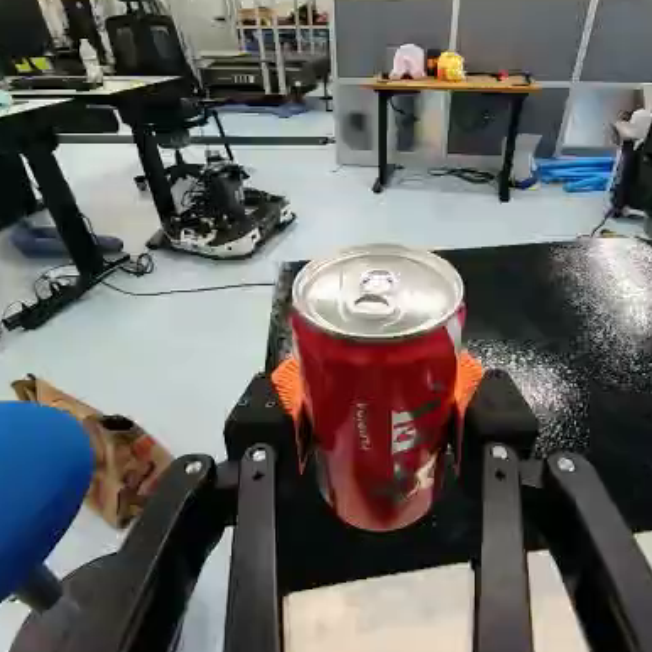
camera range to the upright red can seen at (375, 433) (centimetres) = 13.2
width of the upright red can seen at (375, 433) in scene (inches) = 1.9
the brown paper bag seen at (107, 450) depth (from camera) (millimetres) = 882
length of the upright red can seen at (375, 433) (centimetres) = 11.4
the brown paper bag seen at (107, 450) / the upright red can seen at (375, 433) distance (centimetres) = 100.5
